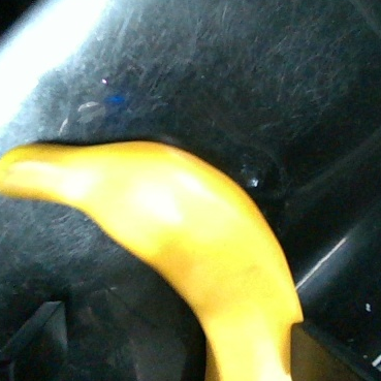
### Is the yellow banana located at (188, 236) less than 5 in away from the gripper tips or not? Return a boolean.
true

